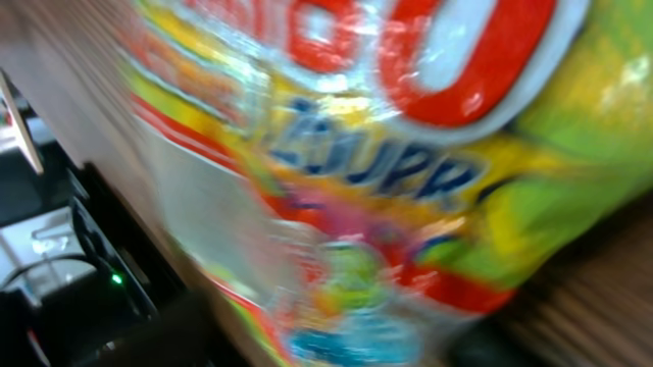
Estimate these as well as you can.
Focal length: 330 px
| depth to point (555, 341) | 3.1 inches. |
| depth to point (570, 308) | 2.9 inches. |
| depth to point (23, 251) | 89.6 inches. |
| depth to point (91, 334) | 9.8 inches. |
| depth to point (189, 285) | 10.6 inches. |
